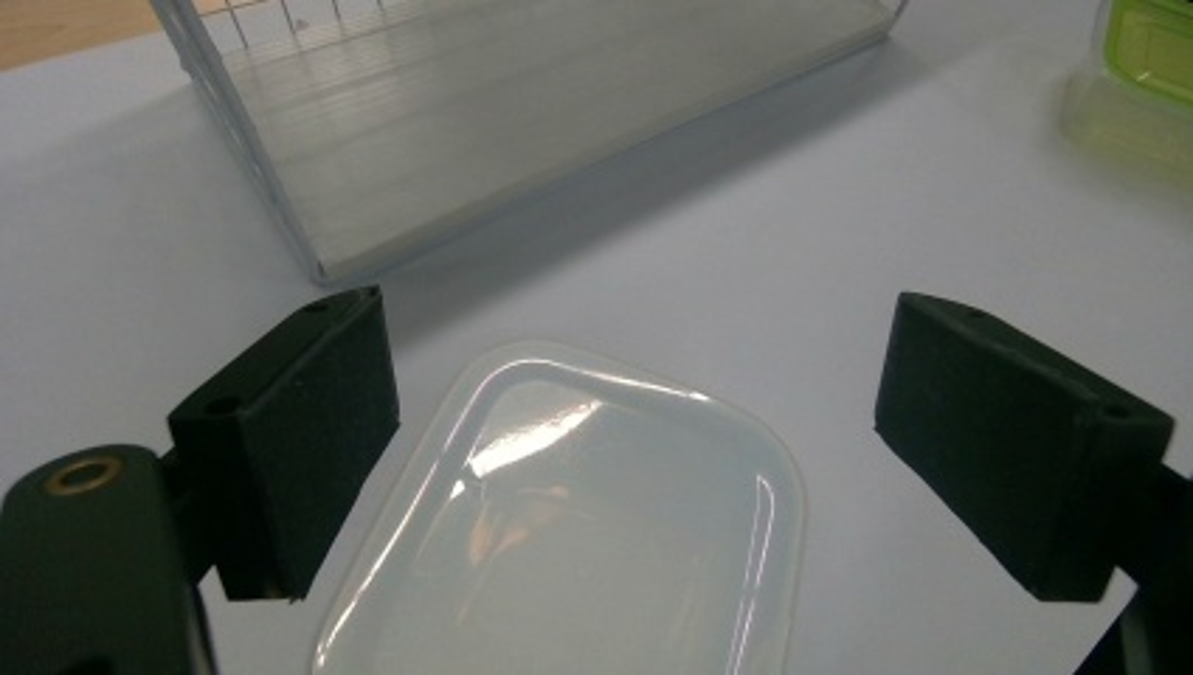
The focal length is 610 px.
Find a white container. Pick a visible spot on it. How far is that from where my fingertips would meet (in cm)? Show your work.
Where the fingertips would meet: pixel (623, 311), depth: about 10.8 cm
White container: pixel (581, 549), depth: about 22.5 cm
Ahead = object depth - fingertip depth = 22.5 - 10.8 = 11.7 cm
Right of the fingertips: about -1.0 cm
Down from the fingertips: about 8.3 cm
Total distance = sqrt(ahead^2 + right^2 + down^2) = sqrt(11.7^2 + (-1.0)^2 + 8.3^2) = 14.4 cm
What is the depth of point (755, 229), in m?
0.314
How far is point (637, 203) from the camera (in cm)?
31.4
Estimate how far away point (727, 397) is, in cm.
26.4
